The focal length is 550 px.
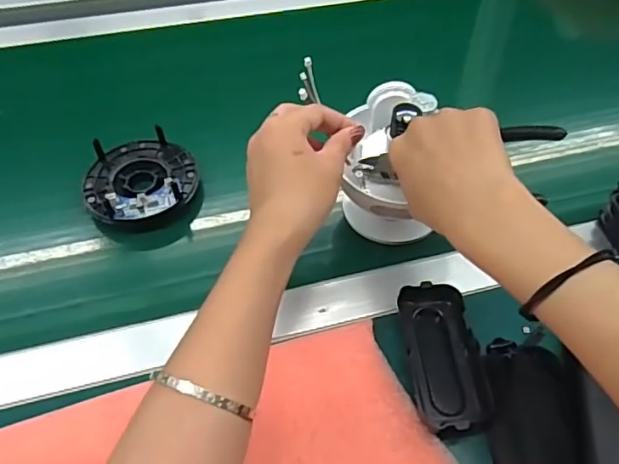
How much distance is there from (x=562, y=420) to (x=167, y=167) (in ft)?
1.287

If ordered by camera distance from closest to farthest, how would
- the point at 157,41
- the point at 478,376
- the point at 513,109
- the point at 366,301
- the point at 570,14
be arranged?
the point at 478,376 < the point at 366,301 < the point at 570,14 < the point at 513,109 < the point at 157,41

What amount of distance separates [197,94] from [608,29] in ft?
3.156

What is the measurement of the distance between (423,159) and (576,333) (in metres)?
0.143

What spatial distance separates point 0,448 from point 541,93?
0.895 meters

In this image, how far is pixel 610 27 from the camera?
33.17 inches

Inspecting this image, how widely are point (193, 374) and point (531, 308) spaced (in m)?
0.179

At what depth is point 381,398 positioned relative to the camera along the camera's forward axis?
0.394m

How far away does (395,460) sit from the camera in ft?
1.205

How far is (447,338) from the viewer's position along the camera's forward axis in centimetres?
42.3

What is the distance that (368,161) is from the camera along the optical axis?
0.452m

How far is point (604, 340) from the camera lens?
0.263 m

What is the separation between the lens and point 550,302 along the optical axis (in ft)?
0.923

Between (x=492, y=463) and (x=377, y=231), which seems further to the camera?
(x=377, y=231)

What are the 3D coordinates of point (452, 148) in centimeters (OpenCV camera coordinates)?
(9.0, -5.3, 34.1)

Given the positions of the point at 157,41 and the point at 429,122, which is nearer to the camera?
the point at 429,122

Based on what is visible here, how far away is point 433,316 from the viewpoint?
0.428 m

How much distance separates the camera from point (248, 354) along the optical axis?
294mm

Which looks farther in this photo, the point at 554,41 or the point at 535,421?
the point at 554,41

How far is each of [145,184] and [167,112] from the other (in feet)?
3.219

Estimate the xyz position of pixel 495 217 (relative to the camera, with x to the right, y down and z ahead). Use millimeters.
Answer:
(106, -8, 307)

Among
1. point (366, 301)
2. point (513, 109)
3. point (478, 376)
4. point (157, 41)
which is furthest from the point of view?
point (157, 41)

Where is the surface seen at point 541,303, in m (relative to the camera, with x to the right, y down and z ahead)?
(0.123, 0.038, 0.285)
